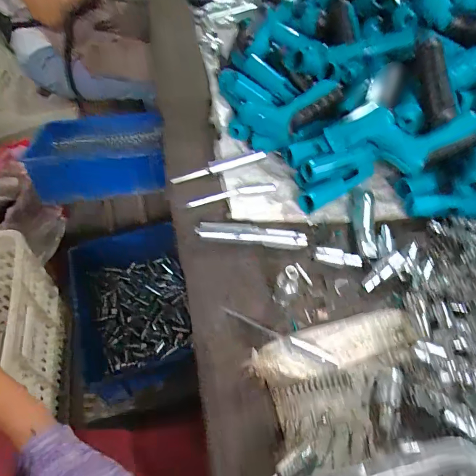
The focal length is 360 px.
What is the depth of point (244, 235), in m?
0.428
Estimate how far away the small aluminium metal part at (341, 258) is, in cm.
41.3
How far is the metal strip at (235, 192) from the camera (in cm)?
48.6
